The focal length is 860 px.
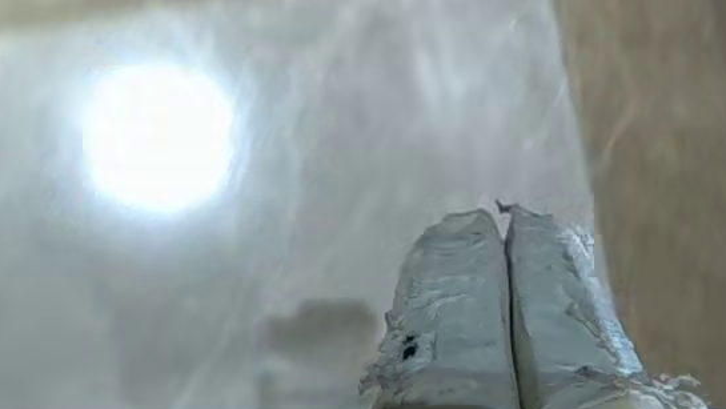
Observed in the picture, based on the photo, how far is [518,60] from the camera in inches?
27.92

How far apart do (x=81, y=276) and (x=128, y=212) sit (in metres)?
0.059

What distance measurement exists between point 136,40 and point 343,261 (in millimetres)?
226

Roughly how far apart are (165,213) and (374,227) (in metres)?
0.161

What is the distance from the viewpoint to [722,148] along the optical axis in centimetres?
49.3

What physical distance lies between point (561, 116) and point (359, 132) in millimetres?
163

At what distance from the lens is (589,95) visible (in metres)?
0.638

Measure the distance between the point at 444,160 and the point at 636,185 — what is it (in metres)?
0.161

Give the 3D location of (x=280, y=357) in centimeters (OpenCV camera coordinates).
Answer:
(-6.5, 12.2, 67.8)

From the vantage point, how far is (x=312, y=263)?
26.83 inches

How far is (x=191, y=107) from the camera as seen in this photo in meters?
0.673

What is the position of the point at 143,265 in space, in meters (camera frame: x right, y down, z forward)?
(-0.166, 0.048, 0.666)

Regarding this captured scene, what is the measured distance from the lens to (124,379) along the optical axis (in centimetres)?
66.2

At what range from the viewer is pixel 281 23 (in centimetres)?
68.3

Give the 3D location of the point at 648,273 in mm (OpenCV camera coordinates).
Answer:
(211, 51, 617)

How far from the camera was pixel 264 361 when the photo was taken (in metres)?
0.678

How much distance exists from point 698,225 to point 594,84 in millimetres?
141

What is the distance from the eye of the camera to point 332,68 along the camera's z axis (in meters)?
0.688
